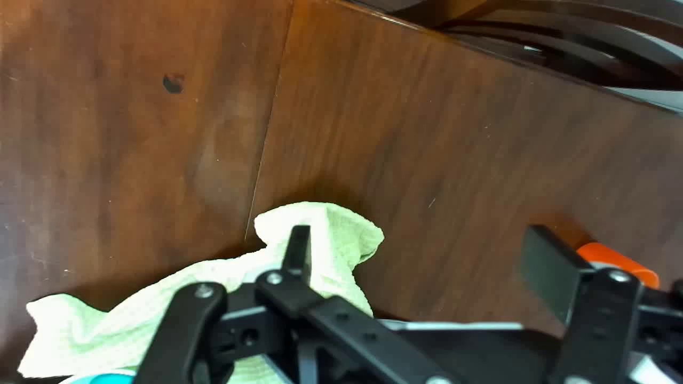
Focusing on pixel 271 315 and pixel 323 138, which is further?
pixel 323 138

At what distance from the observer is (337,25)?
0.39m

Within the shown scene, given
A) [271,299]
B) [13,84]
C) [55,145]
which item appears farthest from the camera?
[55,145]

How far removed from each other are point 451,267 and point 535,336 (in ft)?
1.50

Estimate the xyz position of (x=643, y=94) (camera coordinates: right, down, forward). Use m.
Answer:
(0.361, -0.122, 0.473)

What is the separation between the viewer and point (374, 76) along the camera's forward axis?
0.42 metres

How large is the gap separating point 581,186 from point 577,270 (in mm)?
459

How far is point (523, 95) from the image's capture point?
45.2 cm

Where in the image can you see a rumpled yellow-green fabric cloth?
[123,331]

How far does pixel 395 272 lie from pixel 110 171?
35.8cm

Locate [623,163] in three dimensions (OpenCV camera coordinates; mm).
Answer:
(365, -42, 512)

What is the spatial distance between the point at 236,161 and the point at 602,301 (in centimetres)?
38.6

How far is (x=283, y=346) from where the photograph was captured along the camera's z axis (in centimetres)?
11.6

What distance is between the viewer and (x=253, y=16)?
0.38 metres

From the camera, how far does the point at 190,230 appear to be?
45.8cm

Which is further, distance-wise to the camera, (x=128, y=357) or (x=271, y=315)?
(x=128, y=357)

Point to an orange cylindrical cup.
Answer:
[619,263]

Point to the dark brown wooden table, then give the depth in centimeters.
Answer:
[400,134], 44.8 centimeters

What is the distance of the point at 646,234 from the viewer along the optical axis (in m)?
0.57

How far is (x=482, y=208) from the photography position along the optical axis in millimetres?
506
